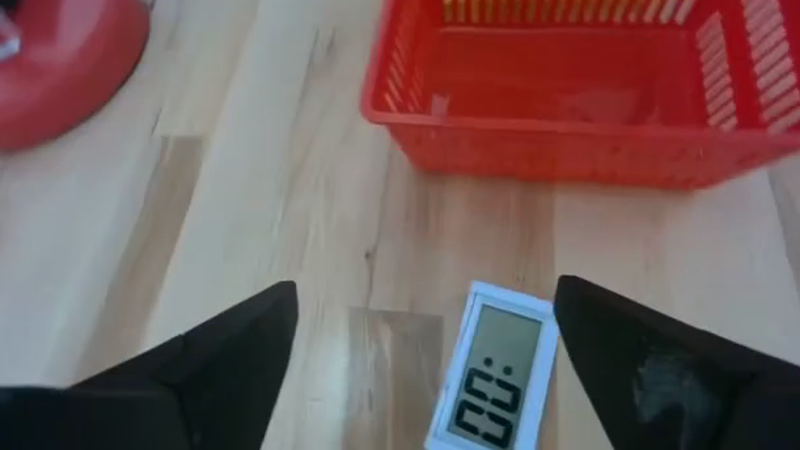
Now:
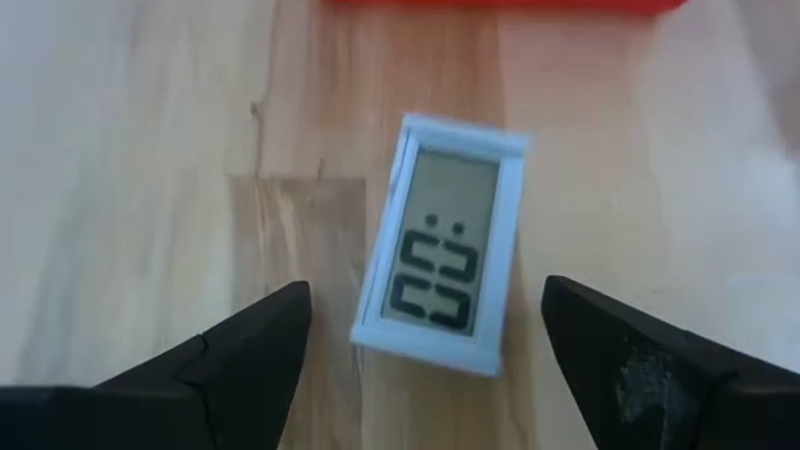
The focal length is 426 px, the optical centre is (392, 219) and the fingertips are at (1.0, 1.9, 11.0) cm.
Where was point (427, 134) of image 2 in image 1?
[489, 297]
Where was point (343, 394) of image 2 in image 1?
out of view
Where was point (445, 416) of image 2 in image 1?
out of view
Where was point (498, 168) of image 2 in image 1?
[540, 326]
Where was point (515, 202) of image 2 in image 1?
[551, 354]
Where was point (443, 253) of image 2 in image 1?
[495, 388]
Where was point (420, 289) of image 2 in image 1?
[476, 414]
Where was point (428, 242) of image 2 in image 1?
[485, 378]
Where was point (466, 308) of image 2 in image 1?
[509, 432]
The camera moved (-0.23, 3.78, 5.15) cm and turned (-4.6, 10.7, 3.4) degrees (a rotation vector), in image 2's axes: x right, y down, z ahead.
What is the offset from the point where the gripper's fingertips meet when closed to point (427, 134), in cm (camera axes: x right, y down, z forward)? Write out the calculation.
Same point in image 1: (489, 297)
Lens distortion: small
Corrected for the turn = (489, 297) rotated by (4.6, -10.7, -3.4) degrees = (411, 257)
Parallax in y = 257 - 134 = 123 px
Pixels from centre = 257 - 219 = 38 px
Depth = (focal length * move down - pixels from centre * move ahead) / parallax = (426 * 3.78 - 38 * 5.15) / 123 = (1610.28 - 195.7) / 123 = 1414.58 / 123 = 11.5 cm
Right of the camera = (x - centre x) * depth / focal length = (427 - 392) * 11.5 / 426 = 0.9 cm
Down from the camera = (y - centre y) * depth / focal length = (134 - 219) * 11.5 / 426 = -2.3 cm
From the fingertips = (right, down, depth) - fingertips = (0.9, -2.3, 11.5) - (1.0, 1.9, 11.0) = (-0.1, -4.2, 0.5) cm
Between the fingers? no
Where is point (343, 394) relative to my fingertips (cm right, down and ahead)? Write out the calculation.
Same point in image 1: out of view, so can't triangulate
Estimated depth ≈ 10.9 cm
Right of the camera = (x - centre x) * depth / focal length = (343 - 392) * 10.9 / 426 = -1.3 cm
Down from the camera = (y - centre y) * depth / focal length = (394 - 219) * 10.9 / 426 = 4.5 cm
From the fingertips = (right, down, depth) - fingertips = (-1.3, 4.5, 10.9) - (1.0, 1.9, 11.0) = (-2.3, 2.6, -0.1) cm
Between the fingers? no
